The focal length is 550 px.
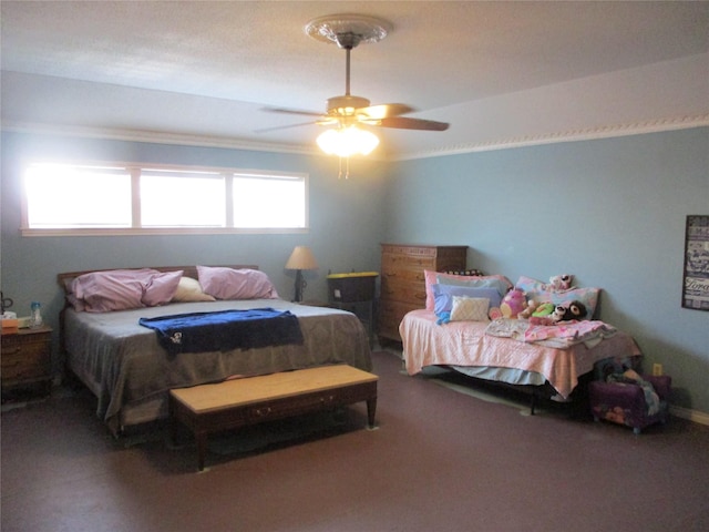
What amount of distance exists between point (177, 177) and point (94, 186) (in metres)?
0.78

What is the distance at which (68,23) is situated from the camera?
296cm

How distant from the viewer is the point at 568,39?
10.3ft

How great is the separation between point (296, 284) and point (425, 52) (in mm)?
3339

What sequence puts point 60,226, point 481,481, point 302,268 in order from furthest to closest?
point 302,268, point 60,226, point 481,481

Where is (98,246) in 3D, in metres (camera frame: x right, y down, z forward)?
(-2.34, -0.18, 5.02)

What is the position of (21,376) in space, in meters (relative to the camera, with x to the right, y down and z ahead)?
(-2.61, 0.86, 4.30)

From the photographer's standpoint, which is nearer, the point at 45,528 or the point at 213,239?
the point at 45,528

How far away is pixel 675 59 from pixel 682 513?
8.88 feet

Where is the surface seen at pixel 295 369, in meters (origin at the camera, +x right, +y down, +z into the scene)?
(-0.44, 0.77, 4.07)

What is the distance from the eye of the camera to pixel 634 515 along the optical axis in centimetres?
280

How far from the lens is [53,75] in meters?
4.05

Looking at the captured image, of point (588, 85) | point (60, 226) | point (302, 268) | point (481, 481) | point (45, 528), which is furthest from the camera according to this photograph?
point (302, 268)

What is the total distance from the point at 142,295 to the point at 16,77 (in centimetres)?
190

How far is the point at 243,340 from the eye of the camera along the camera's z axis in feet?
12.7

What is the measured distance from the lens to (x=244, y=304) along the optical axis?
495cm

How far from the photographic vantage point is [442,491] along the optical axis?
3020 mm

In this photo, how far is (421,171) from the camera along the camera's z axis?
21.1ft

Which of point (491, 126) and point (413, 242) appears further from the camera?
point (413, 242)

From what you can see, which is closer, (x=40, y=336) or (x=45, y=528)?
(x=45, y=528)

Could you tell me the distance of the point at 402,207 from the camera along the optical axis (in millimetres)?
6727

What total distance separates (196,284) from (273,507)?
278cm

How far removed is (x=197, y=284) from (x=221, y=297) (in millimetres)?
251
